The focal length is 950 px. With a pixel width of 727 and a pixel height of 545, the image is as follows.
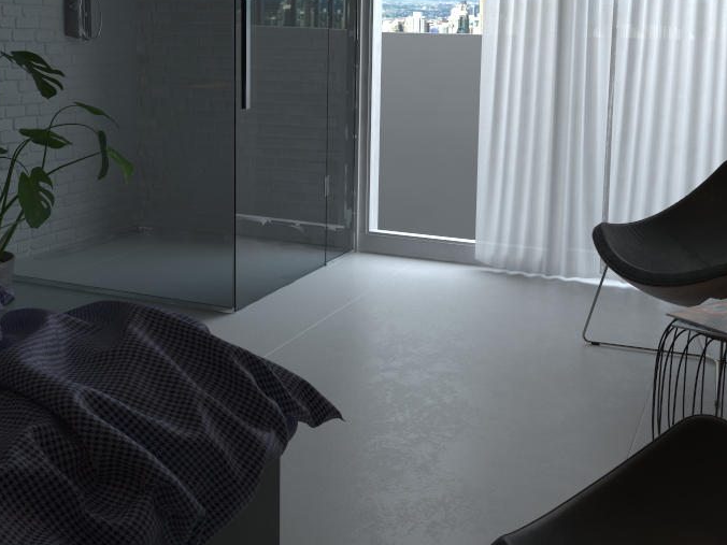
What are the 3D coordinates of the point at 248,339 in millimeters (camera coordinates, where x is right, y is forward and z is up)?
(-425, 3600, -244)

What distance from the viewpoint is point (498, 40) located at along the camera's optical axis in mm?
4282

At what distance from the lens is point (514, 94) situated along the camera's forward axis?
4.38m

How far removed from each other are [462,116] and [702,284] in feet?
6.31

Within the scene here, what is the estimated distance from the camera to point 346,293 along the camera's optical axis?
4.20 metres

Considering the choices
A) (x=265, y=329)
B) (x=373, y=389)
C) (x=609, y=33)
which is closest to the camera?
(x=373, y=389)

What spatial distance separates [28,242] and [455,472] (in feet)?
8.19

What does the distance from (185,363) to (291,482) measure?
0.91 metres

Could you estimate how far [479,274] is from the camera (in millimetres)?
4545

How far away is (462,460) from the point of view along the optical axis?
105 inches

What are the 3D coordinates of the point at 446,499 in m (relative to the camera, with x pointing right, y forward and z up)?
(0.21, 2.45, -0.56)

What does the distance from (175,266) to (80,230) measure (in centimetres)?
50

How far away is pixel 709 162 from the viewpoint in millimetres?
4080

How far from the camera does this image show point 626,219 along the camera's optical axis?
14.2ft

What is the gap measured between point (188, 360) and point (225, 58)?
219 centimetres

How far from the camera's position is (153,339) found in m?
1.72

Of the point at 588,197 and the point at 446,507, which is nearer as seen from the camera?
the point at 446,507

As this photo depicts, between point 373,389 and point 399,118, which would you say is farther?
point 399,118

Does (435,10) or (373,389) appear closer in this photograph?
(373,389)

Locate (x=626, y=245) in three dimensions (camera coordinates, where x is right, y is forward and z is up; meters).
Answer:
(0.97, 3.49, 0.10)

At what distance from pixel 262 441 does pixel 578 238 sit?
3.06m

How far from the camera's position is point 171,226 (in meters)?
3.93

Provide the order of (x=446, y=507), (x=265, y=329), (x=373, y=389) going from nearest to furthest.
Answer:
(x=446, y=507), (x=373, y=389), (x=265, y=329)
